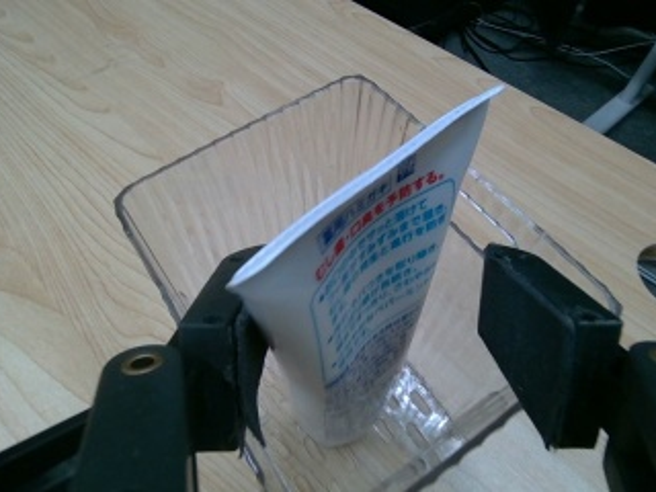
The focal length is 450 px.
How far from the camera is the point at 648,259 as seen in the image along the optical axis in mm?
265

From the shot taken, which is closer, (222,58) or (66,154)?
(66,154)

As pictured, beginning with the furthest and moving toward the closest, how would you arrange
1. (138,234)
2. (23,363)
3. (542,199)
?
1. (542,199)
2. (23,363)
3. (138,234)

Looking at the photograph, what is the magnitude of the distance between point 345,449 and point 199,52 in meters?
0.32

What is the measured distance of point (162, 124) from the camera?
0.31 metres

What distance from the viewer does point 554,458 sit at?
191mm

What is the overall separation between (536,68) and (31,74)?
1.57 meters

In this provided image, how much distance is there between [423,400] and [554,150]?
209 mm

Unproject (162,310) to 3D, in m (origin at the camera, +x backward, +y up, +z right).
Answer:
(-0.227, -0.033, -0.083)

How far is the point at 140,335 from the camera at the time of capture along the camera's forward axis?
0.717ft

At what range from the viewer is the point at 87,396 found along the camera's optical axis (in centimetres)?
20.1

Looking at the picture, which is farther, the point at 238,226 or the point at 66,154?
the point at 66,154

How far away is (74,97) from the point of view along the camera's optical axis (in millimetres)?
320

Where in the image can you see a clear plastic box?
[216, 154]

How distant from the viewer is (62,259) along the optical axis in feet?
0.79

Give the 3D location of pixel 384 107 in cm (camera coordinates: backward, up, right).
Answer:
(-15.5, 4.8, 2.0)

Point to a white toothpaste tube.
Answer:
(378, 298)

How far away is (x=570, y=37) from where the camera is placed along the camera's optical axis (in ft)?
5.29

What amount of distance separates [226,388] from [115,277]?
193 mm
